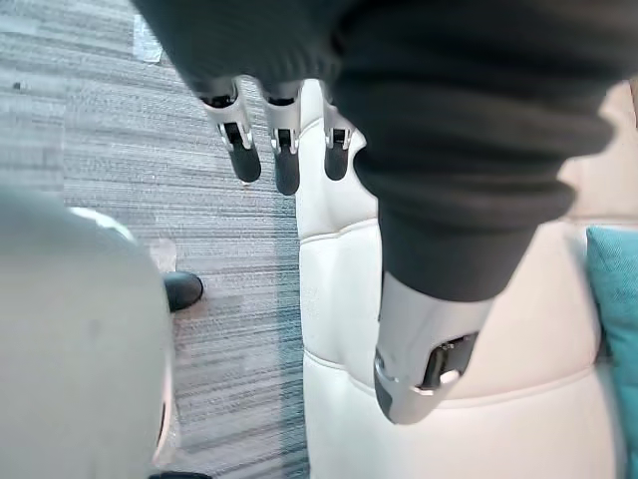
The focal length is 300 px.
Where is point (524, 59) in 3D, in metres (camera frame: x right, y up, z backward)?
(0.026, 0.025, -0.040)

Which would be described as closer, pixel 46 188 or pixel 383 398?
pixel 383 398

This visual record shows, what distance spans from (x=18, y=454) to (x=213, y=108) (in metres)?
0.174

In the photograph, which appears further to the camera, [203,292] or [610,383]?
[203,292]

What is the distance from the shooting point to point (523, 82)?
1.65 inches

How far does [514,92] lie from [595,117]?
1.8cm

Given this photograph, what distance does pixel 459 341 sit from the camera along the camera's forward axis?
0.065m

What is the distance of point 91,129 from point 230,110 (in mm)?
592

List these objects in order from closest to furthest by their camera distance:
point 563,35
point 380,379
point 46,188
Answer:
point 563,35, point 380,379, point 46,188

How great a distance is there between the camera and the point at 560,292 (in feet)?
1.251

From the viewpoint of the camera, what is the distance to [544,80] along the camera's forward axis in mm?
42

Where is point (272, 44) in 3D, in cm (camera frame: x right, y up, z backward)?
(-1.1, 4.2, -6.3)

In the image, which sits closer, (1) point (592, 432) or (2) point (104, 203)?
(1) point (592, 432)

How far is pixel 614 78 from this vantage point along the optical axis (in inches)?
1.70

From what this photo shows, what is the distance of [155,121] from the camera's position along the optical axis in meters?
0.593

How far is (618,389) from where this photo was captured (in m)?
0.393

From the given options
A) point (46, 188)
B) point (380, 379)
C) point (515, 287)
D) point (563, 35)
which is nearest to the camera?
point (563, 35)

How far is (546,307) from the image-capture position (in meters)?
0.364

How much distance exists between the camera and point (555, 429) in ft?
1.112

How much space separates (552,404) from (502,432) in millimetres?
87

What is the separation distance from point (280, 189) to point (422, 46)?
15.5 cm

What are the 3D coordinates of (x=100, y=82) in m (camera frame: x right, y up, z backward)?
(-0.428, 0.312, -0.566)

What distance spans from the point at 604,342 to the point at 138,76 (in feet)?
2.986
